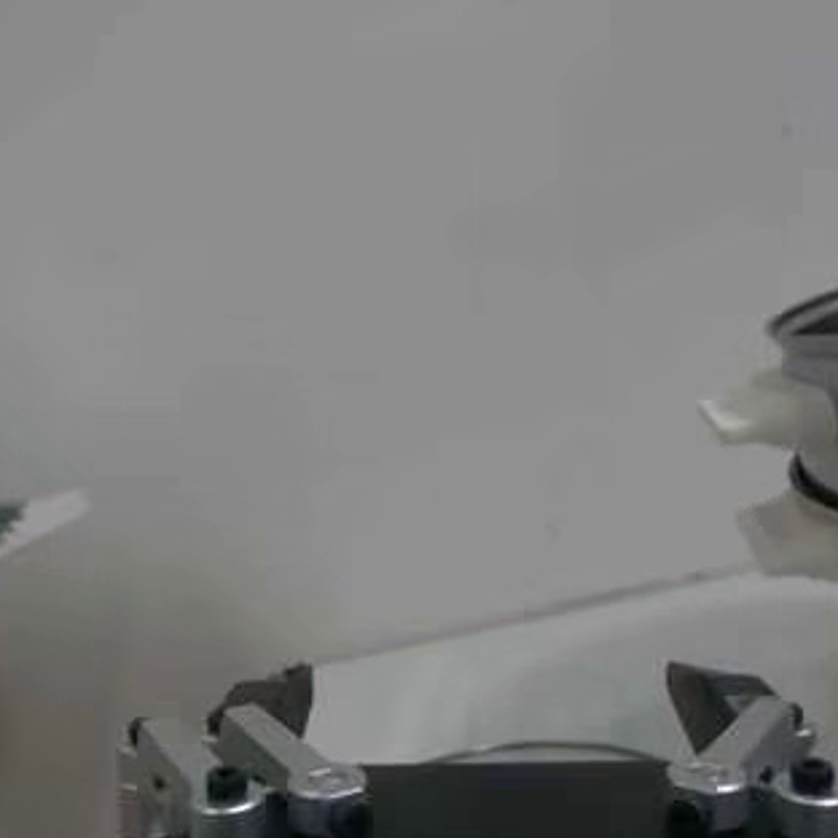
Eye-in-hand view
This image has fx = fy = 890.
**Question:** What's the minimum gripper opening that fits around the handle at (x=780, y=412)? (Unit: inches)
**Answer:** 2.2 in.

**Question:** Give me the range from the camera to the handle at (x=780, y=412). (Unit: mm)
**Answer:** 359 mm.

